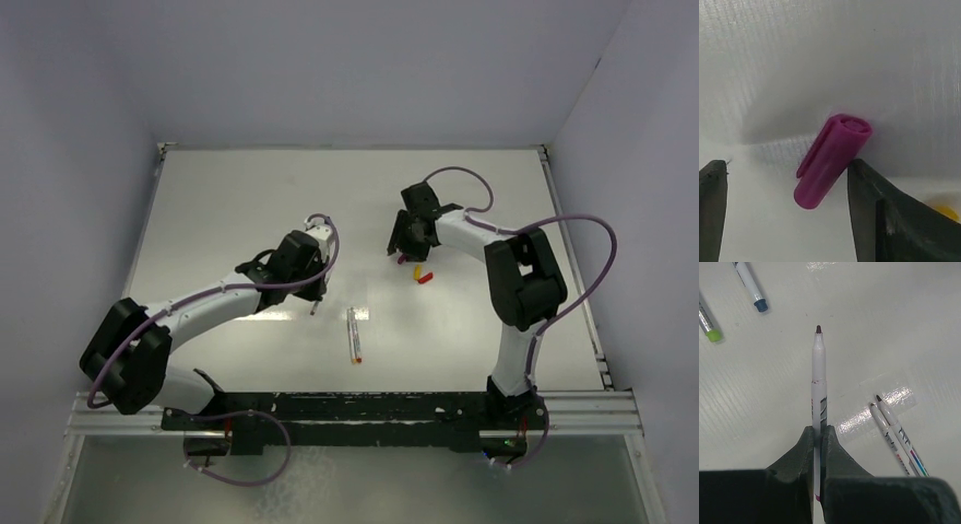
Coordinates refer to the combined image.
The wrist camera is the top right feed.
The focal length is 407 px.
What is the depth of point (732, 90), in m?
0.148
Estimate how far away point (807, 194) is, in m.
0.153
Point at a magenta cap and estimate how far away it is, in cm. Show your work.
Location: (830, 161)
Opposite edges: (810, 146), (842, 171)
Apparent size = √((842 − 810)² + (171 − 146)²) = 41 px
True size ≈ 1.4 cm
Distance from the camera = focal length × true size ÷ apparent size = 407 × 1.4 ÷ 41 = 13.9 cm
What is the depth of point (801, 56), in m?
0.134
